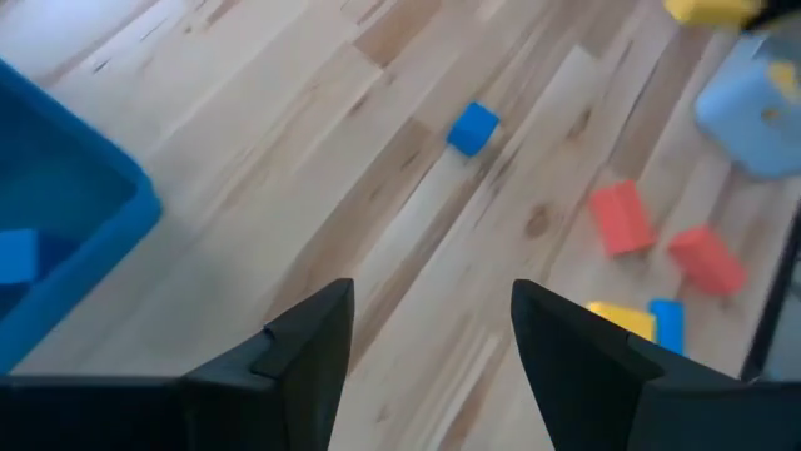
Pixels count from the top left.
<question>left or right for the blue block at 473,127
Reply in plain English.</question>
<answer>Right!</answer>
<question>Work out how far the blue block at 473,127 is from the camera's viewpoint. Reply in plain English.</question>
<answer>34.6 cm, roughly.</answer>
<question>What's the left-right separation from the fingertips to the red-orange cube at 616,206? Reply in plain English.</question>
<answer>18.3 cm right, roughly.</answer>
<question>What's the camera's distance to the red-orange cube at 616,206? Reply in plain English.</question>
<answer>About 36.7 cm.</answer>
<question>How much higher or lower than the tool line is the blue block at 473,127, as seen by the wrist camera? Reply in plain English.</question>
<answer>Roughly 1.9 cm up.</answer>
